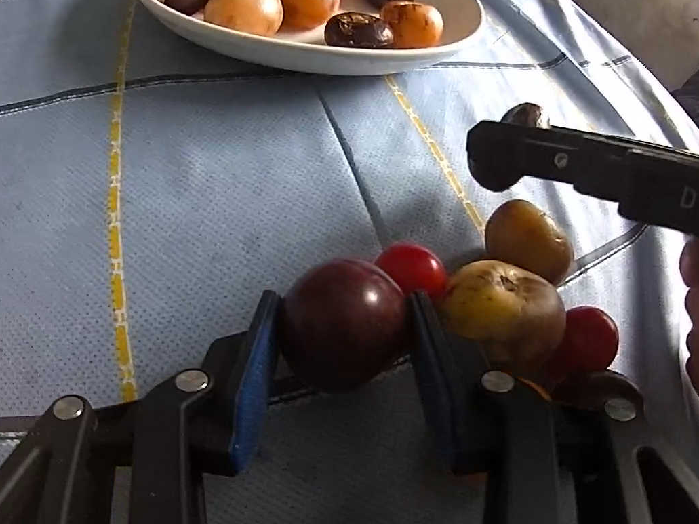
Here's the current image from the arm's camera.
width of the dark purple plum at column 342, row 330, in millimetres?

It's about 38mm across.

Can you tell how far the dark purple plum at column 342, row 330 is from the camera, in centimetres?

It's about 10.1cm away.

